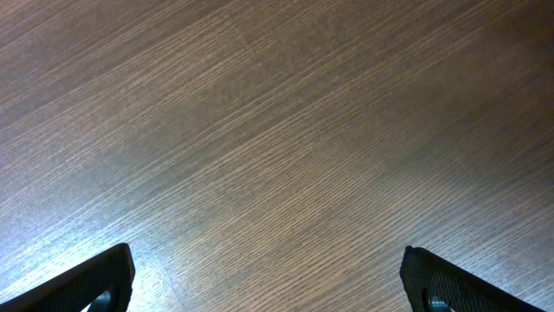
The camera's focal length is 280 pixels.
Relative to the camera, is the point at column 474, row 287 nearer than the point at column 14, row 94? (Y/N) Y
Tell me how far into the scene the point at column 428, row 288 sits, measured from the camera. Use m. 0.080m
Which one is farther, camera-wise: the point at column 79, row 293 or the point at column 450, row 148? the point at column 450, row 148
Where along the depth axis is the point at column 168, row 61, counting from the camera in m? 0.255m
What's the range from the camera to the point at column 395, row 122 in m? 0.242m
